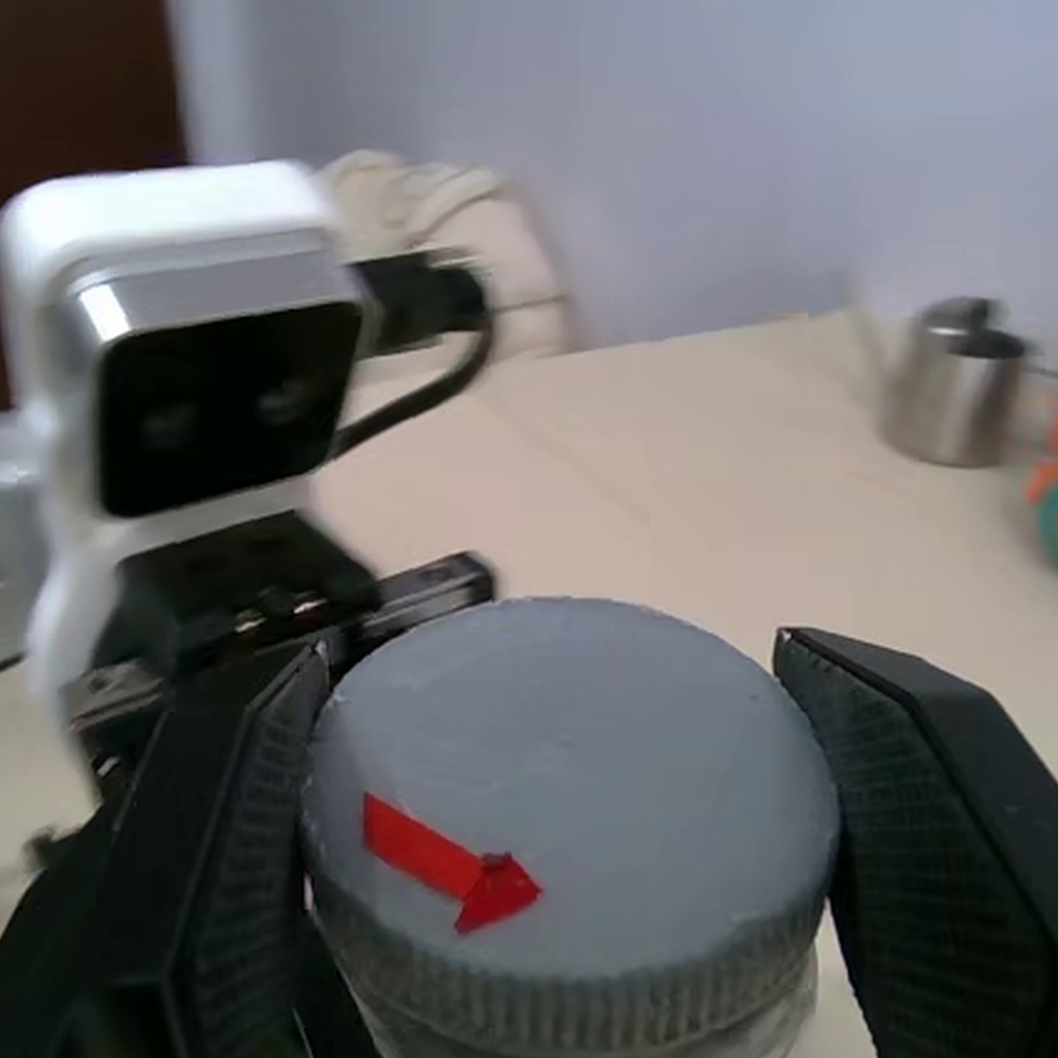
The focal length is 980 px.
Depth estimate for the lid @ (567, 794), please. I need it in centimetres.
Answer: Looks like 8 centimetres.
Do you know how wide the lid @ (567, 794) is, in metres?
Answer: 0.04 metres
